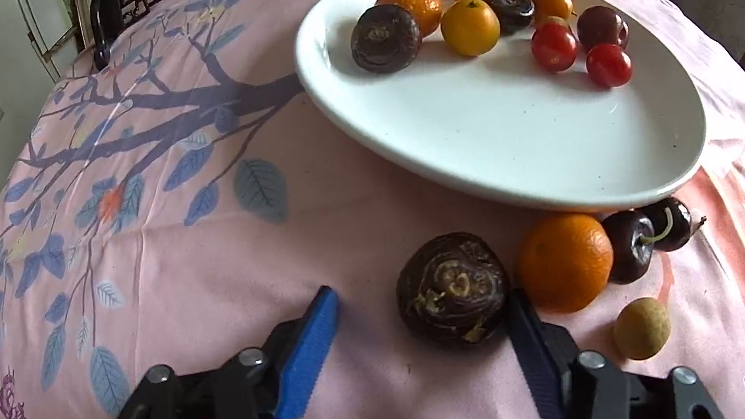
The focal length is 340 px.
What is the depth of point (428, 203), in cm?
14.6
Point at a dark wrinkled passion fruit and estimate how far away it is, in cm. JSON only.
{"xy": [453, 296], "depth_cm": 10.4}
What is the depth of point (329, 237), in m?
0.136
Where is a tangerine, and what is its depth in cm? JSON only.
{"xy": [565, 262], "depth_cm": 10.2}
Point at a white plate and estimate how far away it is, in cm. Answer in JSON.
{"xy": [504, 153], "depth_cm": 15.4}
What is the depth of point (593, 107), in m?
0.178
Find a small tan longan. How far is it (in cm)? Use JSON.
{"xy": [641, 327], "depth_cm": 9.9}
